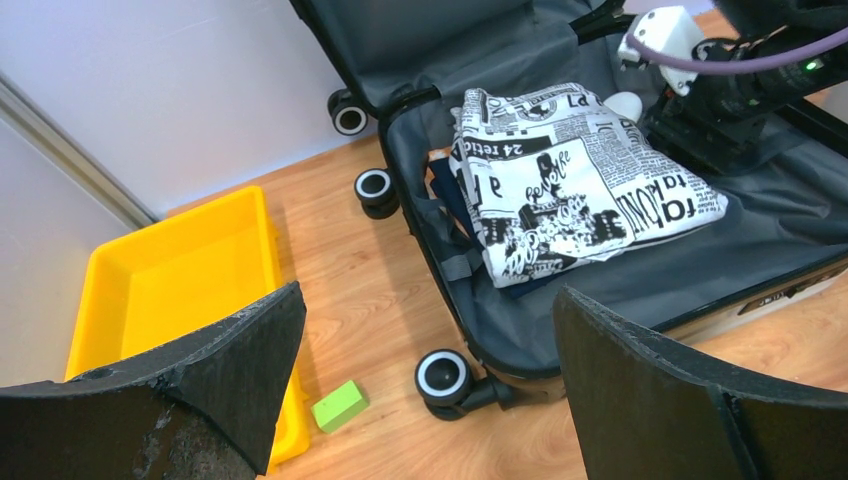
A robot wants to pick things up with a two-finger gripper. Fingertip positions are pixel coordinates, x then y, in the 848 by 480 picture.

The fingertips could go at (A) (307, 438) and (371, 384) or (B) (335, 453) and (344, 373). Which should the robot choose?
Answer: B

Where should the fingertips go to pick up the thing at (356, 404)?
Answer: [[341, 376], [344, 443]]

